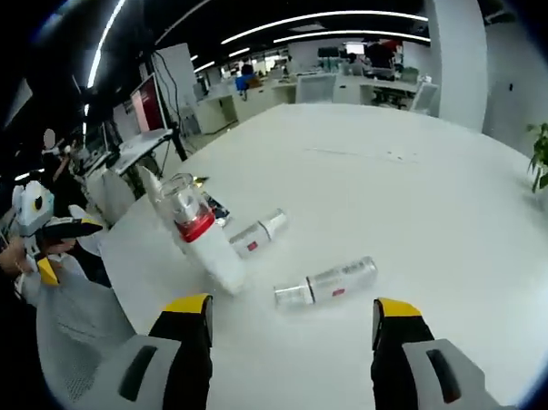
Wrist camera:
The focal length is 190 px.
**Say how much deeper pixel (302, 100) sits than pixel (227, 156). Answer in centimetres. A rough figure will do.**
104

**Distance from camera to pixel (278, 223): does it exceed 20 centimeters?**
Yes.

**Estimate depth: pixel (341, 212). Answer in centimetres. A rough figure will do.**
31

